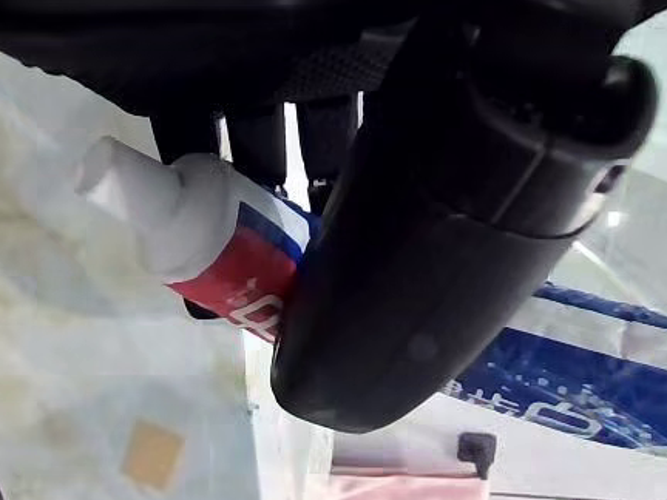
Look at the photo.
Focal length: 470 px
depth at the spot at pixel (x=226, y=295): 88 millimetres
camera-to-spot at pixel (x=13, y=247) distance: 189 millimetres
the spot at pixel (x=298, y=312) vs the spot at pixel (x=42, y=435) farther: the spot at pixel (x=42, y=435)
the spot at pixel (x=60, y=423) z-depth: 216 millimetres
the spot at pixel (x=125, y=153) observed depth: 80 millimetres
